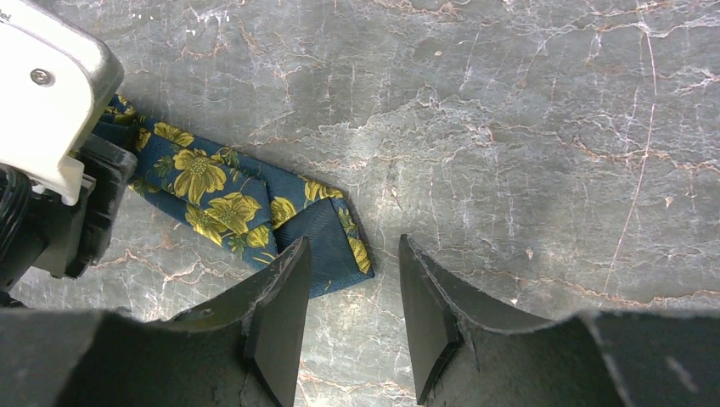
i need the depth for point [280, 147]
I need it in inches. No need to be exact.
9 inches
Between point [42, 96] and point [49, 181], which is nearer the lens?
point [42, 96]
How far off is point [385, 71] from whoever took this picture in inches? No need to be exact.
8 inches
Along the viewing direction, how far away is point [210, 65] in inches? No need to be exact.
10 inches
Point [130, 215]: how much farther than point [408, 159] in inches? No need to be exact.
4 inches
